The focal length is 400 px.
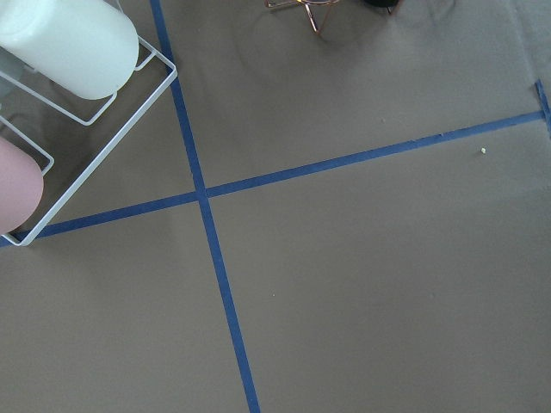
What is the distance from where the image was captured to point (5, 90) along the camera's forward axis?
1.026 ft

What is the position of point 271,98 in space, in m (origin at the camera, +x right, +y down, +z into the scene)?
(-0.005, -0.117, 0.425)

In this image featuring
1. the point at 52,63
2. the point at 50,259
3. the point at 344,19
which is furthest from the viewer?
the point at 344,19

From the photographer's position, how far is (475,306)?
0.42m

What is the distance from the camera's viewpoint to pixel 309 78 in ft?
1.42

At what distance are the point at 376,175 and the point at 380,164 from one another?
0.041ft

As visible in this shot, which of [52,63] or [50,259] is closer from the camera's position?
[52,63]

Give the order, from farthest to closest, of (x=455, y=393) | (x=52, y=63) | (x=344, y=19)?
(x=344, y=19), (x=455, y=393), (x=52, y=63)

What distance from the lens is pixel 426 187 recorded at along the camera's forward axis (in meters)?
0.43

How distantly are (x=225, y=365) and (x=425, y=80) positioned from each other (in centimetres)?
37.2

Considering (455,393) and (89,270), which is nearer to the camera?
(89,270)

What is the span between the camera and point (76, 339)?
379 millimetres

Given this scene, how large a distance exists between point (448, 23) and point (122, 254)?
0.44 meters

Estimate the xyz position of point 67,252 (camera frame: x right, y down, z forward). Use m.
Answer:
(-0.201, 0.042, 0.386)

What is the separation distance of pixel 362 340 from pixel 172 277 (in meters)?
0.20

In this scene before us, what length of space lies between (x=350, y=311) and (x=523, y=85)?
32.8cm

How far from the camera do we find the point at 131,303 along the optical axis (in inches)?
15.27

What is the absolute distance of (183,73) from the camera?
41.8 cm

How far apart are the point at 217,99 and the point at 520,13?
0.37 meters

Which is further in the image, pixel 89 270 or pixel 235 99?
pixel 235 99

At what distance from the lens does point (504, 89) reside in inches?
17.97

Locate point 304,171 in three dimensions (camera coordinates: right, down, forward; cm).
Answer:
(3.0, -3.9, 42.1)

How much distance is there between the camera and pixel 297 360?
0.40 meters
